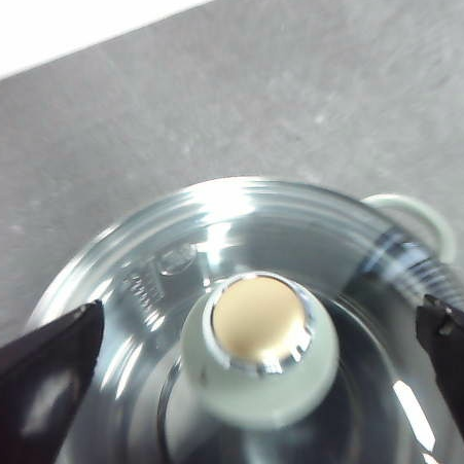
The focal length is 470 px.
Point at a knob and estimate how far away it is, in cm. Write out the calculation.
Pixel: (259, 347)
Edges: (219, 286), (301, 417)
Span in pixels = sqrt((301 - 219)**2 + (417 - 286)**2) = 155 px
Physical span ~ 6.4 cm
Distance = focal length * physical span / span in pixels = 470 * 6.4 / 155 = 19.4 cm
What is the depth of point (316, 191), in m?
0.296
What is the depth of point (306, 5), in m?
0.661
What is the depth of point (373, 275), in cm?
29.5
